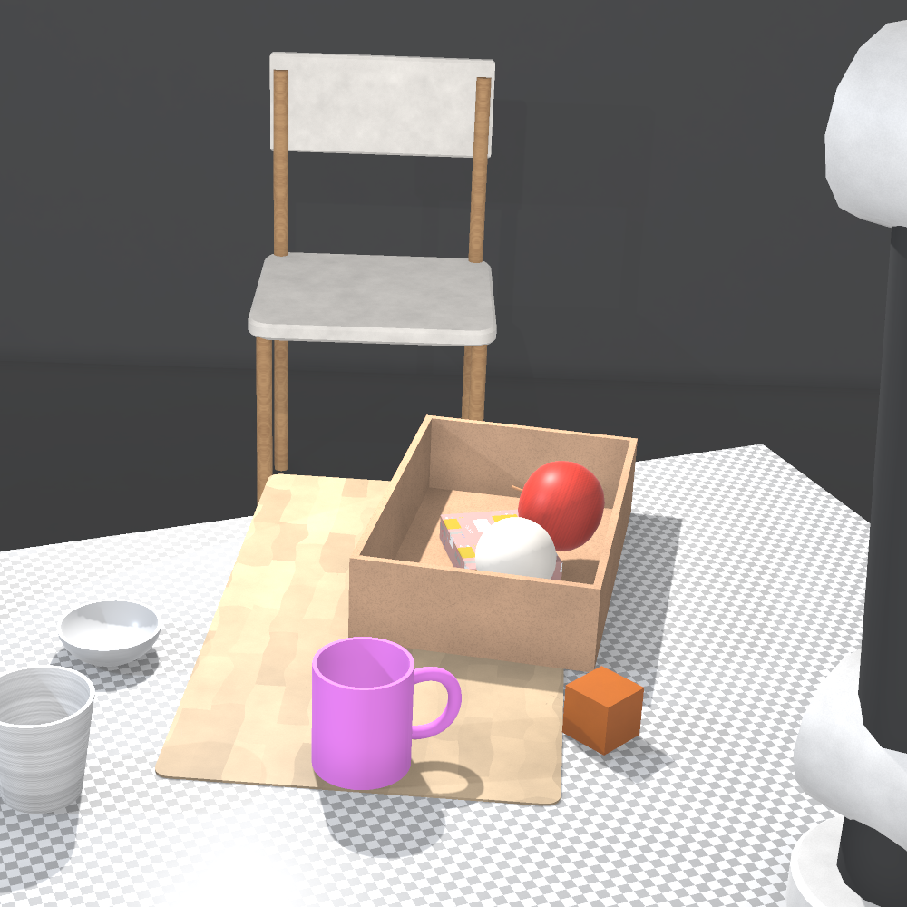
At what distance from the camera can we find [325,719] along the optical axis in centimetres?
121.8

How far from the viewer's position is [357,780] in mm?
1226

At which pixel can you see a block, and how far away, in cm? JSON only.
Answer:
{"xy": [602, 710], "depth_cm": 126.9}

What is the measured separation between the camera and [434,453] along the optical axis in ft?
5.456

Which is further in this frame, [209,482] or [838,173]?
[209,482]

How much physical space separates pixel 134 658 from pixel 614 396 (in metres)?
2.757

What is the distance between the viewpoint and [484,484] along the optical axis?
166.6cm

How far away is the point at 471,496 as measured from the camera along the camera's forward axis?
166.3 centimetres

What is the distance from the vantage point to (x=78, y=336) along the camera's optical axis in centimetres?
406.4

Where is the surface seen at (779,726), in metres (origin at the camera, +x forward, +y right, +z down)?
(1.329, 0.248, 0.207)

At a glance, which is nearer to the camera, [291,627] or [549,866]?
[549,866]

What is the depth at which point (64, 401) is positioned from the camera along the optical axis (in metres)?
3.882

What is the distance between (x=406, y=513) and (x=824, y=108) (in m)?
2.575

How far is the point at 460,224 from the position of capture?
3963 mm

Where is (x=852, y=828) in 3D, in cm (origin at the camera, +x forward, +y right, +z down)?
(108.7, 24.8, 23.3)

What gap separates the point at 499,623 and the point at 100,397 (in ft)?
8.755

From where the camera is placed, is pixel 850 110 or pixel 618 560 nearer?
pixel 850 110

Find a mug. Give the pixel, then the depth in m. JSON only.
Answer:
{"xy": [370, 718], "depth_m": 1.206}

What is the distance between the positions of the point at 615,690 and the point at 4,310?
3.025 metres
